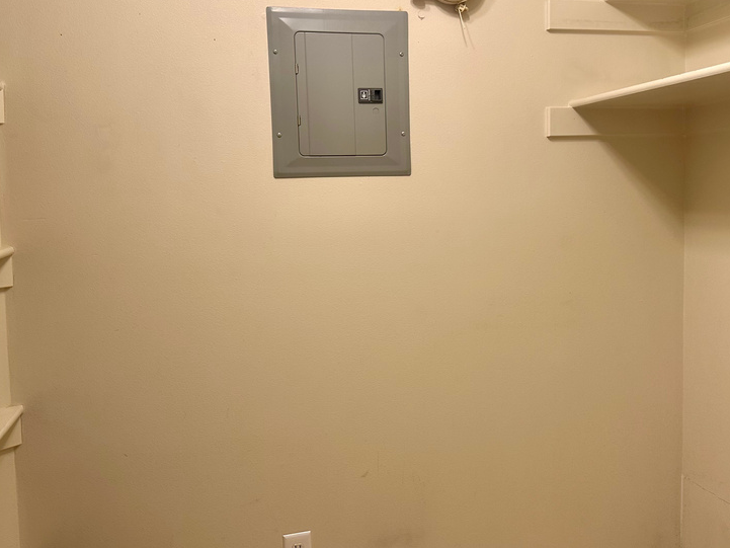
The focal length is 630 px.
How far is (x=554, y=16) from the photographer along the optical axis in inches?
73.2

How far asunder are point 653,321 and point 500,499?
29.7 inches

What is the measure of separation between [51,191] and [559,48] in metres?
1.52

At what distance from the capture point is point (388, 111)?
1820 millimetres

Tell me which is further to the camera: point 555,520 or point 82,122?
point 555,520

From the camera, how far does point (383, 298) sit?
1875 millimetres

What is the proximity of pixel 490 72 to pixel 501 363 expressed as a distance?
89 centimetres

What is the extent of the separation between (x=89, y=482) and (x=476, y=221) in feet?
4.35

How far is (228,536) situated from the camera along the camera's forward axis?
1.85 metres

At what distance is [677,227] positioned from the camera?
2.00m

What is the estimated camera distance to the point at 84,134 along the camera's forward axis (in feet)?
5.57

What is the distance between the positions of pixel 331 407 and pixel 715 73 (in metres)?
1.32

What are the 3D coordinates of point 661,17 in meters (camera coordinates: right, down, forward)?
(0.94, -0.81, 1.93)

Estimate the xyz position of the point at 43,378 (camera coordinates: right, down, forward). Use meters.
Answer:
(-0.87, 0.28, 1.74)

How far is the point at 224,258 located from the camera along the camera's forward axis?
1790 mm

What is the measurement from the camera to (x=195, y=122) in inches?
68.6

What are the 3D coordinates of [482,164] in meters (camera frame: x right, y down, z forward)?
(0.36, -0.33, 1.88)

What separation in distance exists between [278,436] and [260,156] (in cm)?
81

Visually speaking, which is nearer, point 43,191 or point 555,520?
point 43,191

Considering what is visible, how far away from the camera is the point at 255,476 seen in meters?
1.85
